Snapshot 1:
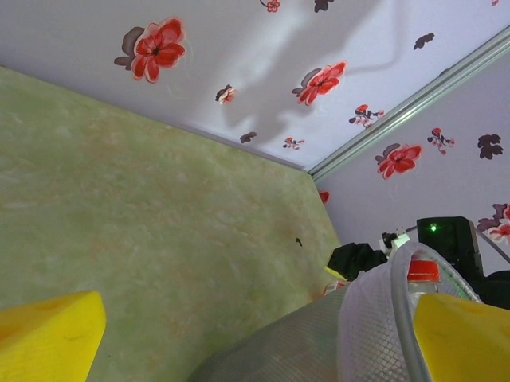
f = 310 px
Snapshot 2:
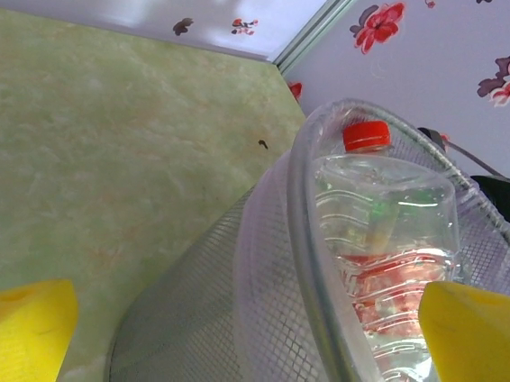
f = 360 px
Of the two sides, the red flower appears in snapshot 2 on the right.
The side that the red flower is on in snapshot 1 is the left.
